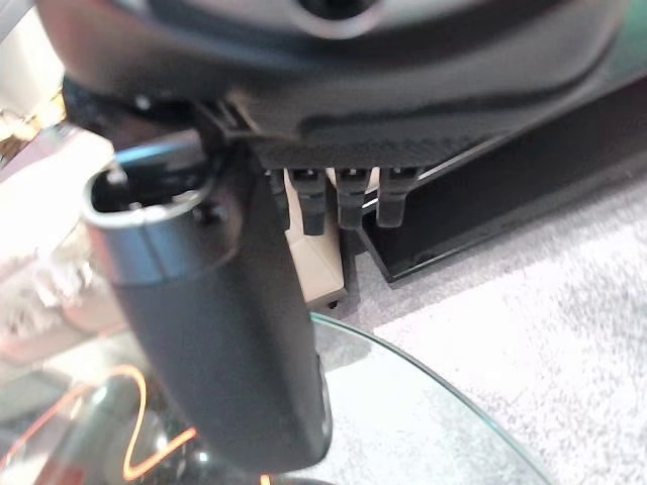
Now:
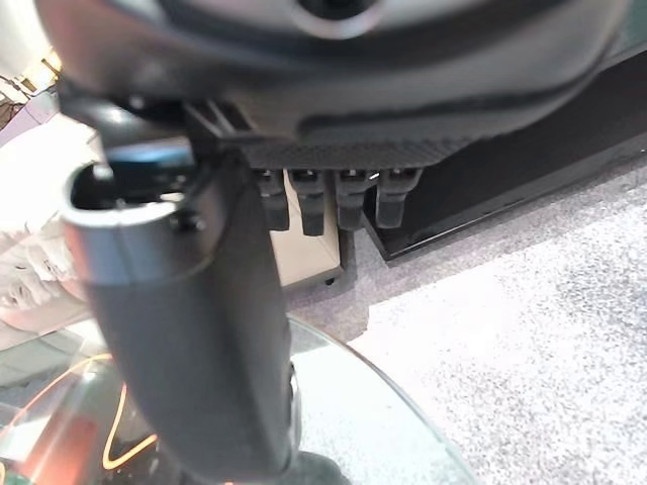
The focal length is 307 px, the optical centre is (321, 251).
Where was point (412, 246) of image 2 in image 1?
[414, 267]
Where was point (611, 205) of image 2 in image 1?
[603, 225]
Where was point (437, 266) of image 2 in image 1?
[439, 286]
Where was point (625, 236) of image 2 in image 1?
[619, 253]
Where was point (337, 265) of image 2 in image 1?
[340, 287]
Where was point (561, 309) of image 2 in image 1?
[565, 324]
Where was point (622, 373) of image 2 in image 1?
[631, 384]
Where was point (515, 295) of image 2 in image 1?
[518, 312]
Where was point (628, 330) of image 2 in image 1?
[633, 342]
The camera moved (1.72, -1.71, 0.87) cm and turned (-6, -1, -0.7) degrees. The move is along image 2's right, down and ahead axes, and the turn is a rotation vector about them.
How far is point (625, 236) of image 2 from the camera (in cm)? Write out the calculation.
Same point in image 1: (619, 253)
Lens distortion: small
With the camera's turn undone = (619, 253) rotated by (6, 1, 0.7) degrees = (631, 224)
Parallax in y = 224 - 236 = -12 px
Pixels from centre = 224 - 251 = -27 px
Depth = (focal length × move down - pixels from centre × move ahead) / parallax = (307 × (-1.71) - (-27) × 0.87) / (-12) = (-524.97 - (-23.49)) / (-12) = -501.48 / (-12) = 41.8 cm
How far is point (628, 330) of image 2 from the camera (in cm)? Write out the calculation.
Same point in image 1: (633, 342)
Lens distortion: small
With the camera's turn undone = (633, 342) rotated by (6, 1, 0.7) degrees = (635, 313)
Parallax in y = 313 - 330 = -17 px
Pixels from centre = 313 - 251 = 62 px
Depth = (focal length × move down - pixels from centre × move ahead) / parallax = (307 × (-1.71) - 62 × 0.87) / (-17) = (-524.97 - 53.94) / (-17) = -578.91 / (-17) = 34.1 cm
